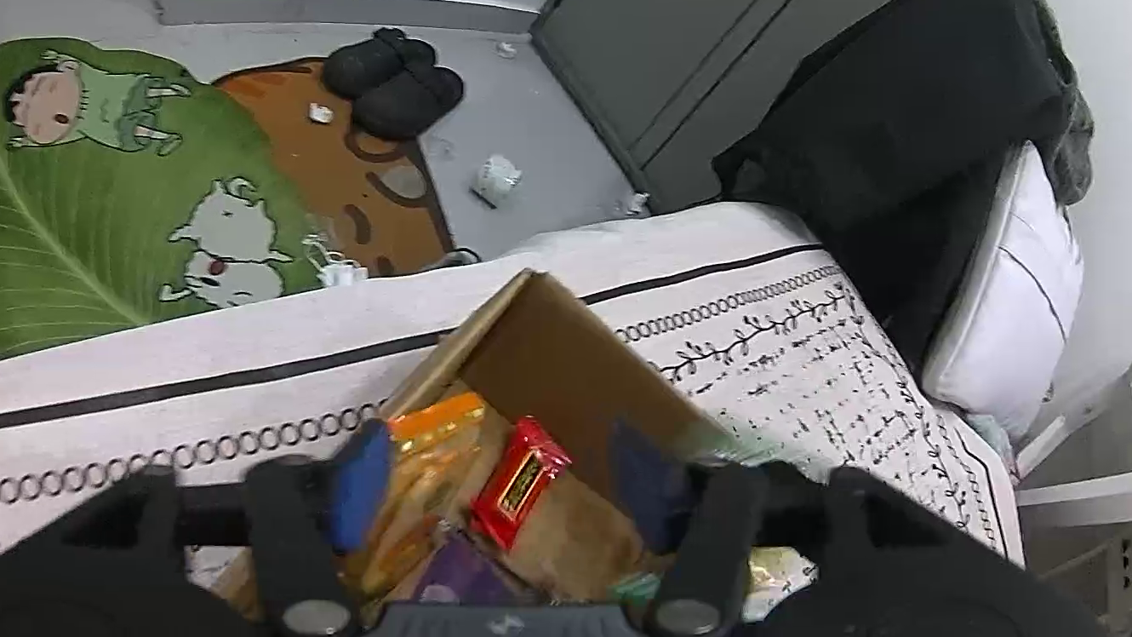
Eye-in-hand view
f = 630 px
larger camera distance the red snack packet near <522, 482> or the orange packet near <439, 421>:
The red snack packet
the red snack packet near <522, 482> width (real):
1 inch
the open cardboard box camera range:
11 inches
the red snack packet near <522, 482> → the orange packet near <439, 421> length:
4 inches
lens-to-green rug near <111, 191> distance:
30 inches
